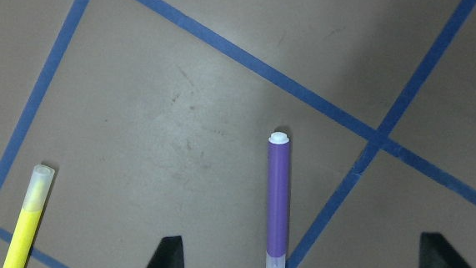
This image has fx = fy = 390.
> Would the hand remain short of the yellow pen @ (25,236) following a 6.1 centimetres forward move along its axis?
Yes.
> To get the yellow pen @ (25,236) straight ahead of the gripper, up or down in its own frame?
down
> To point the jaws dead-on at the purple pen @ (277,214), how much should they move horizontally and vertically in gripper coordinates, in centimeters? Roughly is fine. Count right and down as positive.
-1, 4
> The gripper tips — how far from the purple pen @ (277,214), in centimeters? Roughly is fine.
14
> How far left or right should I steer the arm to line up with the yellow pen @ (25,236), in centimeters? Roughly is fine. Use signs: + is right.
-22
